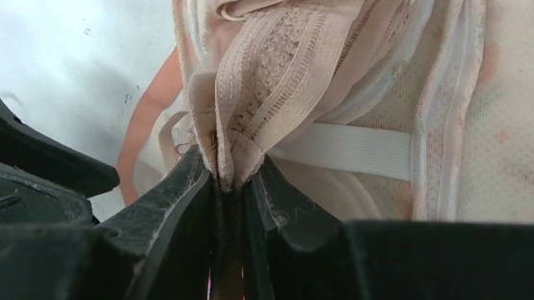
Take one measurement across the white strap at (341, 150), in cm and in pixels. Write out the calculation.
Real size ≈ 2.2 cm
Opposite edges: (339, 169), (346, 125)
Size in the image = sqrt((346 - 339)^2 + (169 - 125)^2) = 45 px
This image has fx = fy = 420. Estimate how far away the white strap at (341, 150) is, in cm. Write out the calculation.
Distance from the camera = focal length * real size / size in the image = 420 * 2.2 / 45 = 20.5 cm
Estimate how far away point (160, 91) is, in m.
0.318
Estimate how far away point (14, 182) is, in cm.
20.6
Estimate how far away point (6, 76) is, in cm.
46.2
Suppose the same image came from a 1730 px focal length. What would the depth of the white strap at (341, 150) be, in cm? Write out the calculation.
Distance from the camera = focal length * real size / size in the image = 1730 * 2.2 / 45 = 84.6 cm
